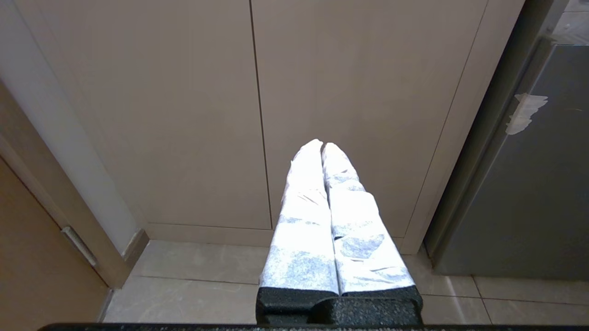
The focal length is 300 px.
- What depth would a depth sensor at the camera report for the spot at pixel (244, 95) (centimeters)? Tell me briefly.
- About 72.9 cm from the camera.
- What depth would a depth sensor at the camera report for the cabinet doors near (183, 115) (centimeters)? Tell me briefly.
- About 77.7 cm from the camera.
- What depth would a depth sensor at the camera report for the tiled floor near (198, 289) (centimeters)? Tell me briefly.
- About 98.8 cm from the camera.
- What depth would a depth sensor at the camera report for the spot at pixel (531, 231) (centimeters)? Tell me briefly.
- About 83.5 cm from the camera.
